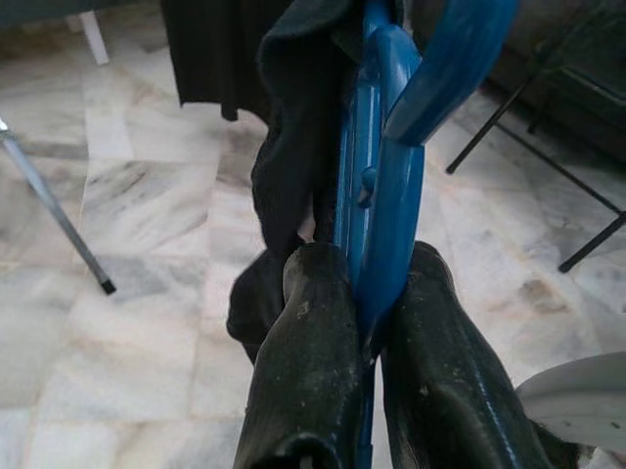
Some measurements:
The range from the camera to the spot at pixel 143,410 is 72.4 cm.
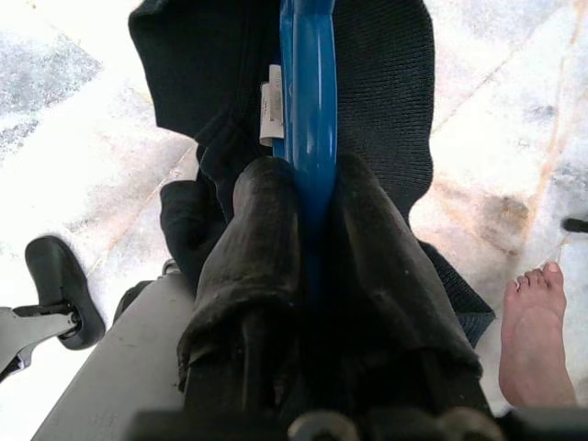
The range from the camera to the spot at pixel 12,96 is 56.4 cm.
